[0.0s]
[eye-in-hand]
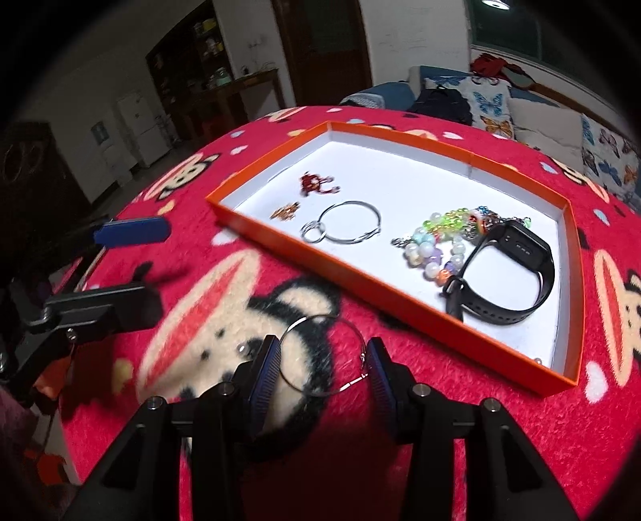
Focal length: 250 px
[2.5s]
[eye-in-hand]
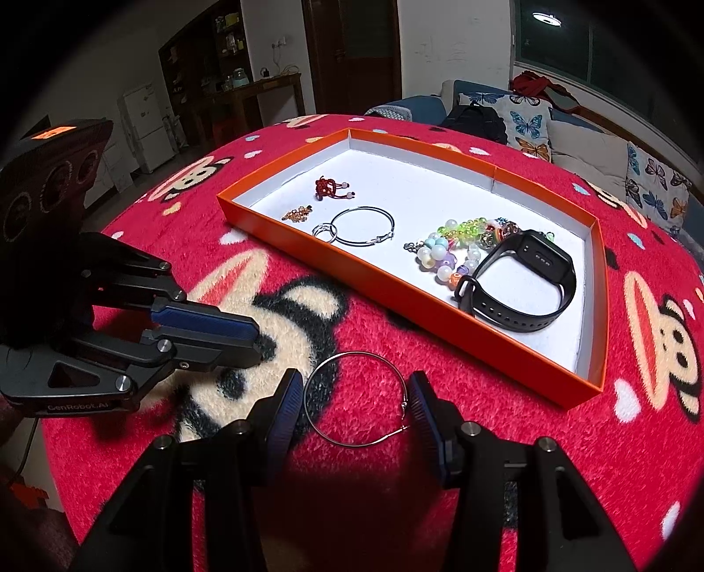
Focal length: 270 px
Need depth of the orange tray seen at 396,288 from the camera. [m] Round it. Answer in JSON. {"result_m": 0.13}
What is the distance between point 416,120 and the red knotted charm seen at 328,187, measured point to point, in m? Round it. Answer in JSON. {"result_m": 1.29}
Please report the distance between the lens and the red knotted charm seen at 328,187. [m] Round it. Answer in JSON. {"result_m": 0.23}
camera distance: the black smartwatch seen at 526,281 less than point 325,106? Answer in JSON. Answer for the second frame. {"result": true}
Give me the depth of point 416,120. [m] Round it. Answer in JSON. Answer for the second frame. {"result_m": 1.14}
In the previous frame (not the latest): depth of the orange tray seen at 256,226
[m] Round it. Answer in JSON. {"result_m": 0.16}
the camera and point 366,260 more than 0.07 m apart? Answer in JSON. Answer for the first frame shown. {"result": true}
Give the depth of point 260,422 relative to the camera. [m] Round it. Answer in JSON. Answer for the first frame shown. {"result_m": 0.08}
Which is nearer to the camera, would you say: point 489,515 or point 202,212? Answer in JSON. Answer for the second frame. {"result": "point 489,515"}
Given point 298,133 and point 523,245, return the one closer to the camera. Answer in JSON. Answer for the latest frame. {"result": "point 523,245"}
